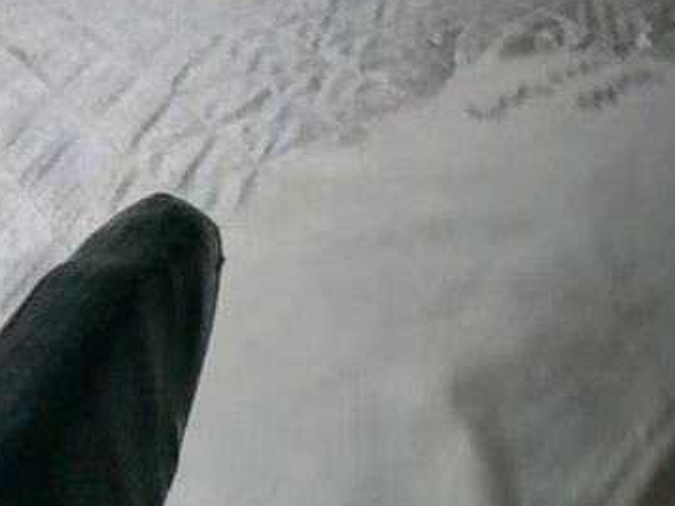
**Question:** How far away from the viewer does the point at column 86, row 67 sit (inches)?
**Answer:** 38.2 inches

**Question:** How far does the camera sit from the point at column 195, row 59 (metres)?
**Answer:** 0.955 metres

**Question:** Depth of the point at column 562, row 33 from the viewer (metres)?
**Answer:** 0.919 metres

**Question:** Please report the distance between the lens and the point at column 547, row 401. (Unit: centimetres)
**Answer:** 31.6 centimetres

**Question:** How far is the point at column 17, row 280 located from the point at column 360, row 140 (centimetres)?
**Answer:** 33.3 centimetres

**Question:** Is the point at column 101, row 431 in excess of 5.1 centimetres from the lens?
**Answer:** yes

